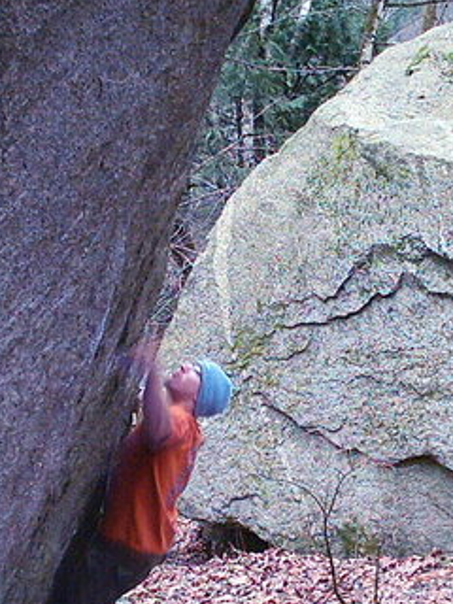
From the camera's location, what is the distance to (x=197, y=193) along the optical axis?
15.4 metres

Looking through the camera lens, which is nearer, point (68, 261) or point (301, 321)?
point (68, 261)

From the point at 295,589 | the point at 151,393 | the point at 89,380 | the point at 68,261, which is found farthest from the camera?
the point at 295,589

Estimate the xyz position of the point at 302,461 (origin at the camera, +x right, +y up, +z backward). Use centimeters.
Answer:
(61, -126, -959)

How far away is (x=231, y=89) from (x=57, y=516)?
11639 mm

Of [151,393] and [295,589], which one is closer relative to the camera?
[151,393]

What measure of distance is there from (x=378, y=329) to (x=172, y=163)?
5834 millimetres

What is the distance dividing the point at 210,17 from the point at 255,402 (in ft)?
21.0

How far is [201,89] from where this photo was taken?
12.4ft

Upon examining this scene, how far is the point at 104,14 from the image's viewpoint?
3089 mm

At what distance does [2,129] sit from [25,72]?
0.49 ft

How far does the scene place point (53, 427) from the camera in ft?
11.6

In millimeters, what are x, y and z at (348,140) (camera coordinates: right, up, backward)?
(987, 1303, -9953)

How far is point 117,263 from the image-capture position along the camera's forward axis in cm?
360

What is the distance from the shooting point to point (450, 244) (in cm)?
923

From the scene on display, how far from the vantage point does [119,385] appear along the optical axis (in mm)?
4490

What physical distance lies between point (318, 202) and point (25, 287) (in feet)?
22.9

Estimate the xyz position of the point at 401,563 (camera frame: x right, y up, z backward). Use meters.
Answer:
(1.31, -1.95, -8.98)

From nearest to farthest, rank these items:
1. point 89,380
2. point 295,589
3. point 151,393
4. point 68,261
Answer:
point 68,261 < point 89,380 < point 151,393 < point 295,589

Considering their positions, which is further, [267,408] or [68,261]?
[267,408]

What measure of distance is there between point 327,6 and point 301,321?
7205mm

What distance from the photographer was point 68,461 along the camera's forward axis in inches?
160

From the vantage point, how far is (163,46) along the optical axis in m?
3.40
